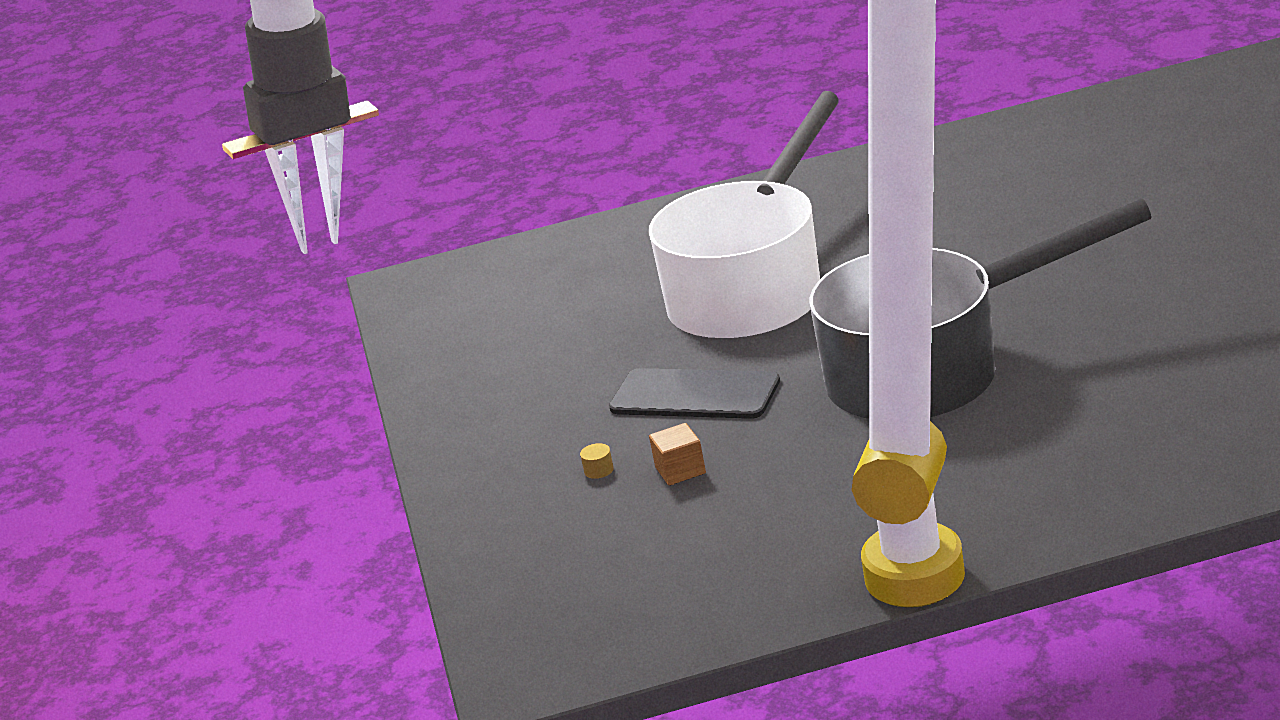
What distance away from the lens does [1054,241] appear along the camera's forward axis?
216.8 cm

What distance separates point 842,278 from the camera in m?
2.23

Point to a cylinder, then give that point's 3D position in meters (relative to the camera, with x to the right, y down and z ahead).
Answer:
(596, 461), at (-0.041, 0.095, 2.137)

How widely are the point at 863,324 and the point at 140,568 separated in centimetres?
174.3

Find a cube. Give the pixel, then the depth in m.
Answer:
[677,454], 2.101 m

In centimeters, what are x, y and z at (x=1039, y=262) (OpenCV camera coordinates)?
(38.0, -9.3, 216.8)

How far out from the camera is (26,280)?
465.9cm

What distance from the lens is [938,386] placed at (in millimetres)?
2123

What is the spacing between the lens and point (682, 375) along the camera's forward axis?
2269mm

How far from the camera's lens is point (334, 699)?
3.24 m

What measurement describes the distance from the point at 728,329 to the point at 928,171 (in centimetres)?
64.7

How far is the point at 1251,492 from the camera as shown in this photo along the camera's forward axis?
194.6 cm

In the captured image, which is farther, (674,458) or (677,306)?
(677,306)

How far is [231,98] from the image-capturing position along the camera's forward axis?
5.35m

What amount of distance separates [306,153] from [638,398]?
9.425 feet

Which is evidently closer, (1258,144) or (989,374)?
(989,374)

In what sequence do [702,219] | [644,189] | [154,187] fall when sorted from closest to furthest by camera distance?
[702,219]
[644,189]
[154,187]

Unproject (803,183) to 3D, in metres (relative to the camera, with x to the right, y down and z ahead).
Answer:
(0.188, -0.203, 2.618)

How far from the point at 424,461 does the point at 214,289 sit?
7.670ft
